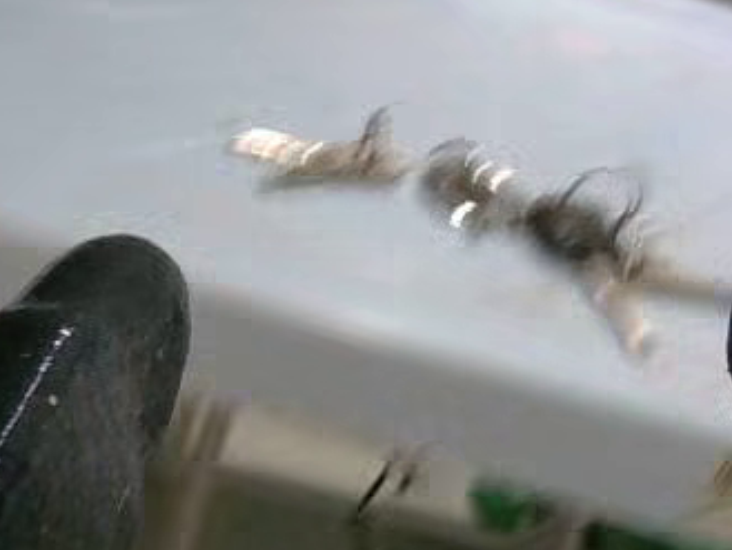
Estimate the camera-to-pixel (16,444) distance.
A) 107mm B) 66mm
B

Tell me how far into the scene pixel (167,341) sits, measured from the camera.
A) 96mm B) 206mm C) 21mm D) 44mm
A

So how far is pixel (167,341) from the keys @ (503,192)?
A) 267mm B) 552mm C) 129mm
A

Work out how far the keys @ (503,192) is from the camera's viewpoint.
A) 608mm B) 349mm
B

